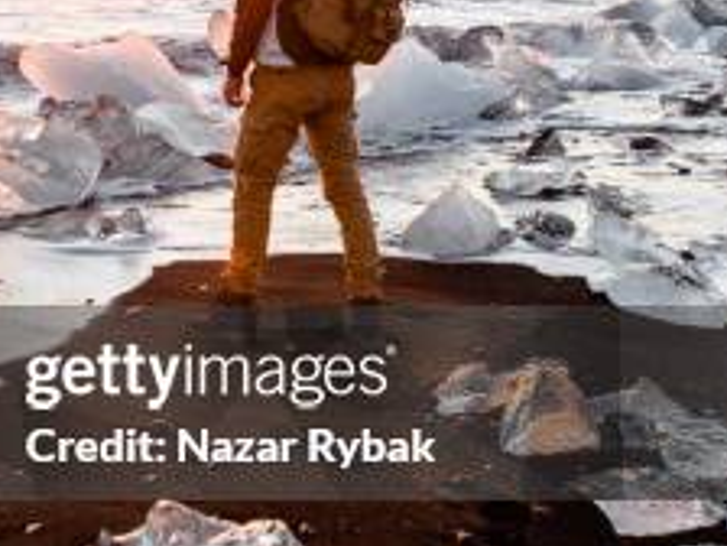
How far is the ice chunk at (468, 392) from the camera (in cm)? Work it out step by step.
Edge pixels: (434, 389), (495, 389)
True size ≈ 16.8 cm
Size in pixels = 495 - 434 = 61 px
Focal length ≈ 1520 px
Depth = focal length · true size / size in pixels = 1520 · 16.8 / 61 = 418.6 cm
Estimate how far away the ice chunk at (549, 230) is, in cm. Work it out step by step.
Edge pixels: (517, 229), (575, 229)
True size ≈ 24.5 cm
Size in pixels = 575 - 517 = 58 px
Depth = focal length · true size / size in pixels = 1520 · 24.5 / 58 = 642.1 cm
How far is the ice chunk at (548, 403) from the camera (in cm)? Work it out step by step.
Edge pixels: (498, 425), (598, 425)
True size ≈ 25.3 cm
Size in pixels = 598 - 498 = 100 px
Depth = focal length · true size / size in pixels = 1520 · 25.3 / 100 = 384.6 cm
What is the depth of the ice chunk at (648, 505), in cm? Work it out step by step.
Edge pixels: (588, 494), (723, 515)
True size ≈ 31.2 cm
Size in pixels = √((723 - 588)² + (515 - 494)²) = 137 px
Depth = focal length · true size / size in pixels = 1520 · 31.2 / 137 = 346.2 cm
